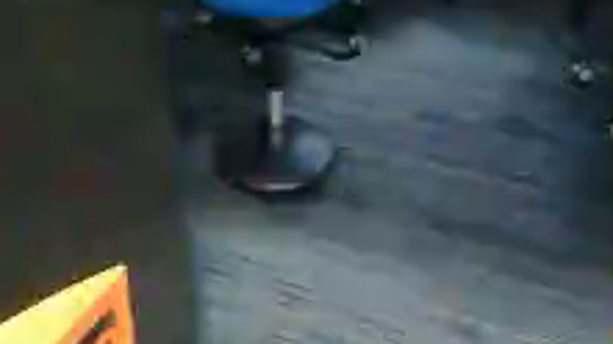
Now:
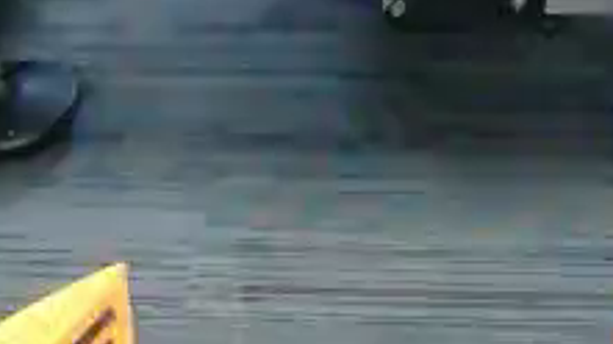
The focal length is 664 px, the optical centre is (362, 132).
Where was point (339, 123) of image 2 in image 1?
[559, 235]
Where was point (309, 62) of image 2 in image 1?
[535, 171]
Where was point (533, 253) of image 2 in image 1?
out of view
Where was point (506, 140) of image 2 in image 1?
out of view
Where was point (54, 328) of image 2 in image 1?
on the gripper
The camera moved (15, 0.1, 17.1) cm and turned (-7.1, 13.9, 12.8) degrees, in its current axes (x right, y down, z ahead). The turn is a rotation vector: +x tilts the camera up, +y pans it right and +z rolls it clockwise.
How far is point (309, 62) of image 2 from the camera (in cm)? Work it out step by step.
In image 1: (535, 171)
Lens distortion: small
Corrected for the turn = (535, 171) rotated by (7.1, -13.9, -12.8) degrees = (367, 68)
Parallax in x = 367 - 309 = 58 px
Pixels from centre = 367 - 362 = 5 px
Depth = (focal length · move right - pixels from centre · move ahead) / parallax = (664 · 15 - 5 · 17.1) / 58 = (9960 - 85.5) / 58 = 9874.5 / 58 = 170.2 cm
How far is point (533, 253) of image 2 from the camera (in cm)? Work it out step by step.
In image 1: out of view, so can't triangulate
Estimated depth ≈ 126.4 cm
